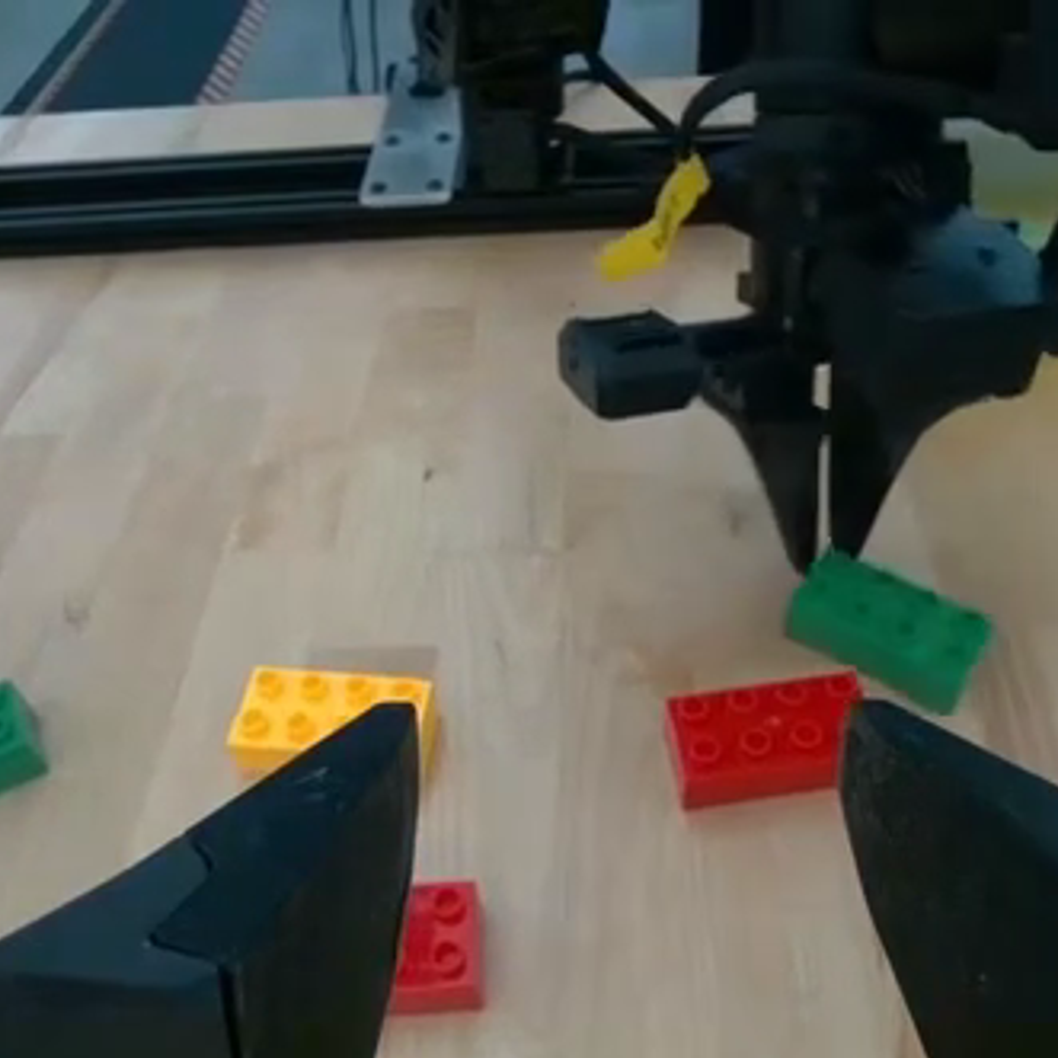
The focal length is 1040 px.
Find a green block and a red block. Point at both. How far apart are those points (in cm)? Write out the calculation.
Green block: pixel (877, 621), depth ≈ 35.5 cm
Red block: pixel (755, 736), depth ≈ 32.7 cm
Offset across the image ≈ 5.9 cm
Depth offset = 35.5 - 32.7 = 2.8 cm
Total distance = √(offset across the image² + depth offset²) = √(5.9² + 2.8²) = 6.5 cm
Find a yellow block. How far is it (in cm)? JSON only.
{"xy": [302, 701], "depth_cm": 34.8}
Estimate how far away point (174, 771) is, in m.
0.356
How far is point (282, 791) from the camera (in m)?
0.084
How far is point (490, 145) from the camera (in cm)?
54.7
